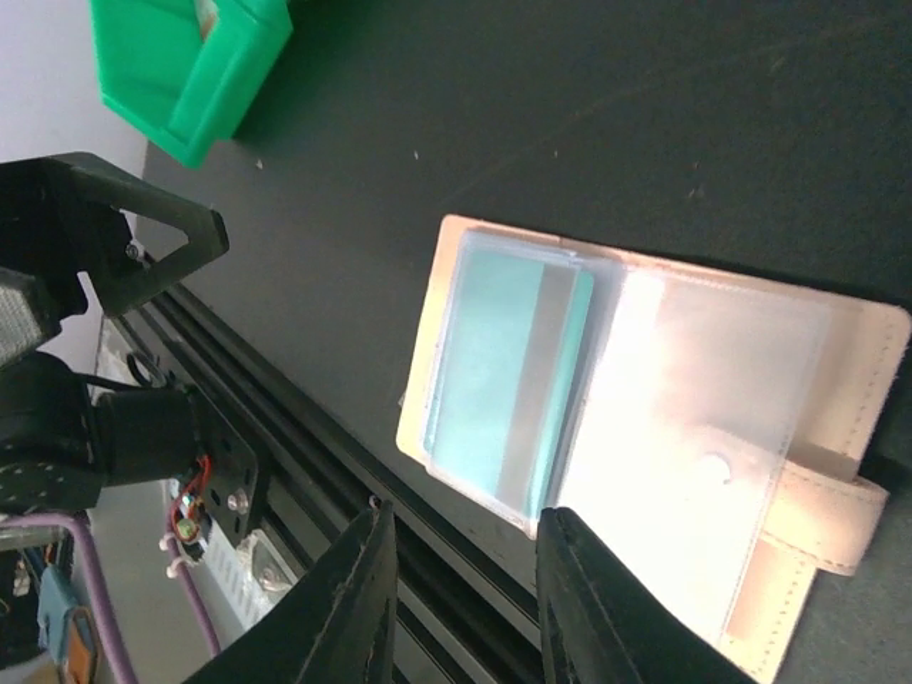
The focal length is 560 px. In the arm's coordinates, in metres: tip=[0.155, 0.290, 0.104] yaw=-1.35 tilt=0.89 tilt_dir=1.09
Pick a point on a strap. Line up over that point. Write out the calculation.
Strap: at (821, 519)
Where the gripper would land: (678, 475)
Offset right in the picture ≈ 0.035 m
Offset up in the picture ≈ -0.007 m
Picture right, in the arm's axes = (cos(yaw), sin(yaw)) = (cos(-1.35), sin(-1.35)) = (0.219, -0.976)
Picture up, in the arm's axes = (-sin(yaw), cos(yaw)) = (0.976, 0.219)
Move = offset right · picture right + offset up · picture up = 0.035 · (0.219, -0.976) + (-0.007) · (0.976, 0.219) = (0.001, -0.036) m
Target = tip + move = (0.155, 0.290) + (0.001, -0.036) = (0.156, 0.254) m
Distance to move = √(0.001² + (-0.036)²) = 0.036 m
Already lined up (within 0.02 m)? 0.036 ≥ 0.02, so no
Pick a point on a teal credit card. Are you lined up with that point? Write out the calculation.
Teal credit card: at (520, 299)
Where the gripper would land: (678, 475)
Offset right in the picture ≈ -0.052 m
Offset up in the picture ≈ 0.055 m
Picture right, in the arm's axes = (cos(yaw), sin(yaw)) = (cos(-1.35), sin(-1.35)) = (0.219, -0.976)
Picture up, in the arm's axes = (-sin(yaw), cos(yaw)) = (0.976, 0.219)
Move = offset right · picture right + offset up · picture up = -0.052 · (0.219, -0.976) + 0.055 · (0.976, 0.219) = (0.042, 0.063) m
Target = tip + move = (0.155, 0.290) + (0.042, 0.063) = (0.197, 0.353) m
Distance to move = √(0.042² + 0.063²) = 0.076 m
Lined up (within 0.02 m)? 0.076 ≥ 0.02, so no
